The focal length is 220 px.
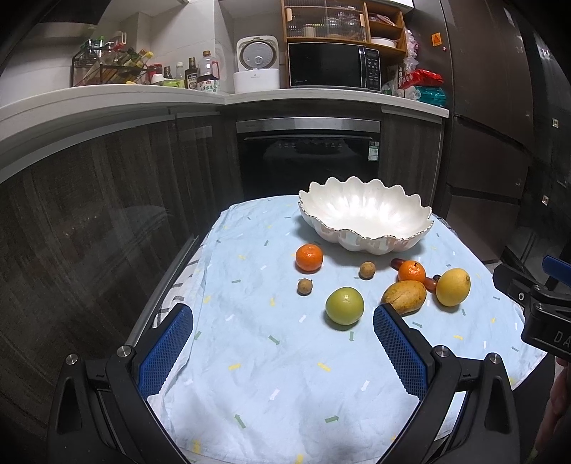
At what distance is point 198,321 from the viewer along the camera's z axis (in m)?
0.267

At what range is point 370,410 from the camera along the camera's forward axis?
0.519 ft

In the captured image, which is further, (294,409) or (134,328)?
(134,328)

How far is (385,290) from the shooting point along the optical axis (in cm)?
27.9

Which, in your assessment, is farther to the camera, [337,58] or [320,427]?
[337,58]

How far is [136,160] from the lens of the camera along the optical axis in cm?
31.2

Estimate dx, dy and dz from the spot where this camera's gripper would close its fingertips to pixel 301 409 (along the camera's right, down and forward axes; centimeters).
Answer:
(1.8, 13.1, 3.9)

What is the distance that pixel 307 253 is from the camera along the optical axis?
1.122 ft

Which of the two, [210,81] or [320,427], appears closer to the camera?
[320,427]

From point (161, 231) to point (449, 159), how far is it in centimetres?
111.5

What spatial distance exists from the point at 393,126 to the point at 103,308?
1.062m

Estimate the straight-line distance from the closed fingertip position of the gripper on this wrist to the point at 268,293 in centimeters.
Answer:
18.8

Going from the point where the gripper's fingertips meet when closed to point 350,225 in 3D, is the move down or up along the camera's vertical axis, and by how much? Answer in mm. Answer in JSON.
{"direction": "up", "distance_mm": 73}

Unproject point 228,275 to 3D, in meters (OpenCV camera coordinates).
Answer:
(-0.089, 0.054, 0.347)

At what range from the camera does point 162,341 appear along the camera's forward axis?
0.241 feet

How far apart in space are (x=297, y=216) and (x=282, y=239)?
0.105 m

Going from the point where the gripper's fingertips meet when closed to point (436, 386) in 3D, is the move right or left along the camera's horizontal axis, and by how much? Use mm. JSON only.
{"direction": "right", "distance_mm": 50}

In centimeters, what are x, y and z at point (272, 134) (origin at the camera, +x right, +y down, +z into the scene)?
(-4.3, -43.0, 80.4)

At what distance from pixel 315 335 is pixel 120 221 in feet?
1.121

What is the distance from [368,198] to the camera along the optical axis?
52.9 cm

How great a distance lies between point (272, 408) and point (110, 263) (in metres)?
0.302

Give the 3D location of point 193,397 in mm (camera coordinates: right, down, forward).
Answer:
(-95, 166, 177)

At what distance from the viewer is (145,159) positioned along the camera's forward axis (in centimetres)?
34.1

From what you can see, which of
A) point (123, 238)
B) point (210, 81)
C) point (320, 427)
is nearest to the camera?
point (320, 427)

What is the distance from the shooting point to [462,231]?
0.849m

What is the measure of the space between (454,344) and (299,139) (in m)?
0.835

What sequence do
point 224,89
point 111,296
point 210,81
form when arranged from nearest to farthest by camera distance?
point 111,296 < point 210,81 < point 224,89
